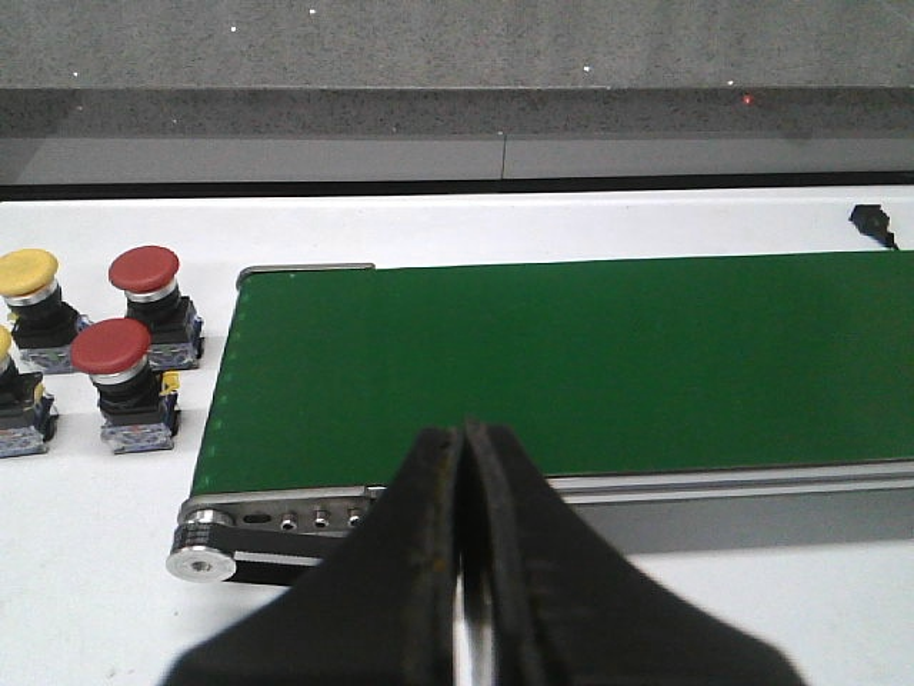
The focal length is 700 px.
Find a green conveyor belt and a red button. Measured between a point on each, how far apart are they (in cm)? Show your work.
Green conveyor belt: pixel (690, 363), depth: about 36.2 cm
Red button: pixel (109, 346), depth: about 35.5 cm
Difference across the image: about 29.5 cm
Depth difference = 36.2 - 35.5 = 0.7 cm
Distance = sqrt(difference across the image^2 + depth difference^2) = sqrt(29.5^2 + 0.7^2) = 29.5 cm
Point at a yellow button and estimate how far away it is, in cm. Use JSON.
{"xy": [26, 270], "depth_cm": 39.6}
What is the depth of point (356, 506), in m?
0.303
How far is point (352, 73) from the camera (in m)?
0.539
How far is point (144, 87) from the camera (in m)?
0.517
